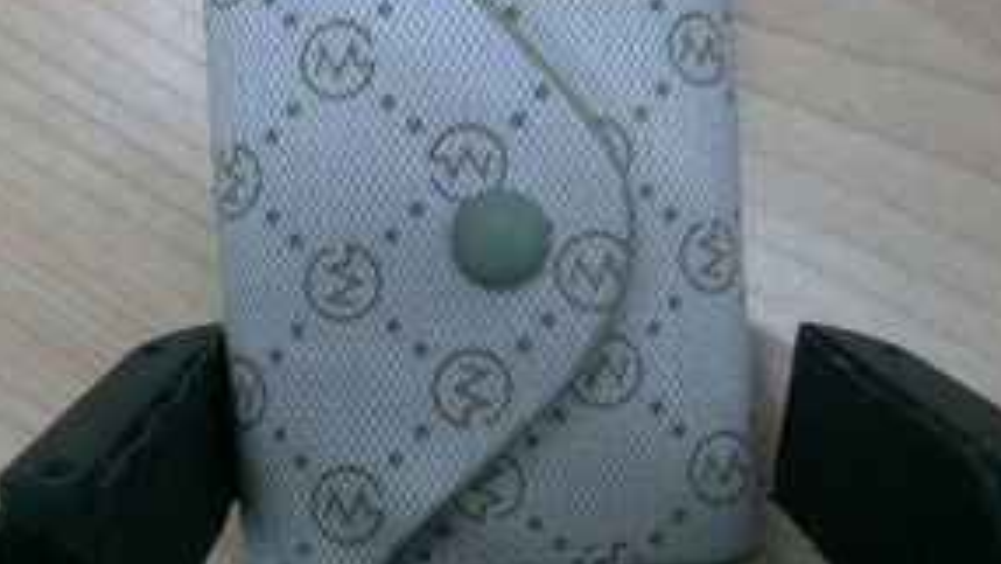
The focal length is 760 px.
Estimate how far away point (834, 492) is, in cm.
7.9
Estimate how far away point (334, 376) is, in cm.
8.5
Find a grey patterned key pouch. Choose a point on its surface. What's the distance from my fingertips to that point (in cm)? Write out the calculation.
Where the fingertips would meet: at (503, 362), depth ≈ 11.2 cm
Grey patterned key pouch: at (474, 47), depth ≈ 7.4 cm
Ahead = object depth - fingertip depth = 7.4 - 11.2 = -3.8 cm
Right of the fingertips ≈ -0.6 cm
Down from the fingertips ≈ -3.3 cm
Straight-line distance = √(ahead² + right² + down²) = √((-3.8)² + (-0.6)² + (-3.3)²) = 5.1 cm
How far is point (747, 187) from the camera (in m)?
0.11
